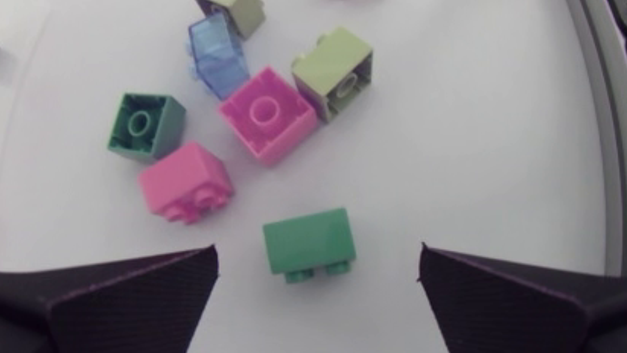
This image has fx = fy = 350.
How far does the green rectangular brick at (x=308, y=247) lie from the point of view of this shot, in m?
0.122 metres
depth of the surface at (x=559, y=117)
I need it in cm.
15.0 centimetres
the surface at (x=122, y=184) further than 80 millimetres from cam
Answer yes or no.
Yes
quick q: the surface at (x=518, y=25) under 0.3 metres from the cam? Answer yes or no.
Yes
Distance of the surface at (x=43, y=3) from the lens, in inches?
8.9 inches
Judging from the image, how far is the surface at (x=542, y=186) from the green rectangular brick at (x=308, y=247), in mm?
119 millimetres
